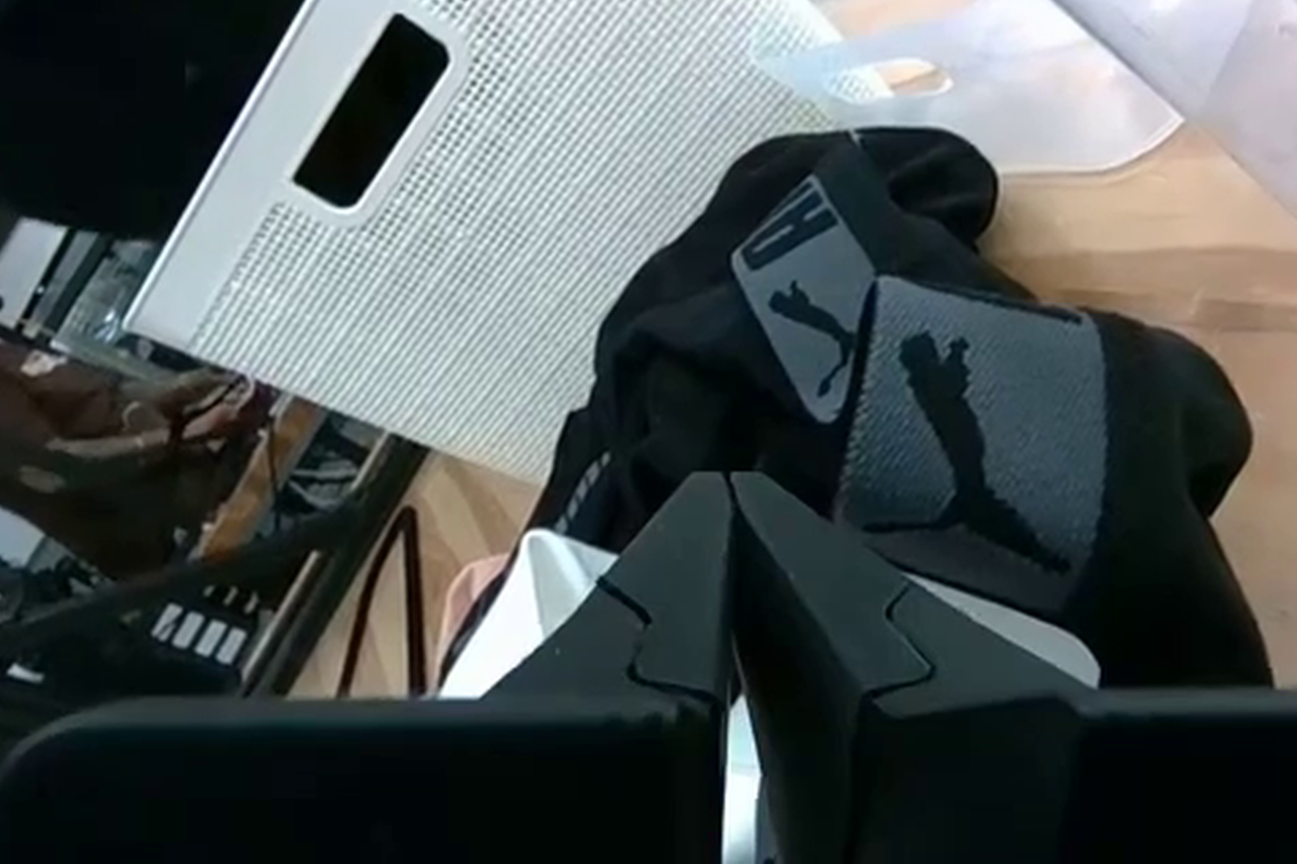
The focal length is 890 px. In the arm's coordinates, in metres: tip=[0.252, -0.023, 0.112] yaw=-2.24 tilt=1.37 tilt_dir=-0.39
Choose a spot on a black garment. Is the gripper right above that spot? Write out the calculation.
Black garment: at (938, 402)
Where the gripper would land: (1282, 799)
Gap right in the picture: about 0.024 m (measured parallel to the ground, though from here the point appears left of the landing spot)
Gap up in the picture: about 0.010 m
Picture right, in the arm's axes = (cos(yaw), sin(yaw)) = (cos(-2.24), sin(-2.24)) = (-0.620, -0.784)
Picture up, in the arm's axes = (-sin(yaw), cos(yaw)) = (0.784, -0.620)
Move = gap right * picture right + gap up * picture up = 0.024 * (-0.620, -0.784) + 0.010 * (0.784, -0.620) = (-0.007, -0.025) m
Goal = tip + move = (0.252, -0.023) + (-0.007, -0.025) = (0.245, -0.048) m
Distance to move = sqrt((-0.007)^2 + (-0.025)^2) = 0.026 m
Lined up (within 0.02 m)? 0.026 >= 0.02, so no
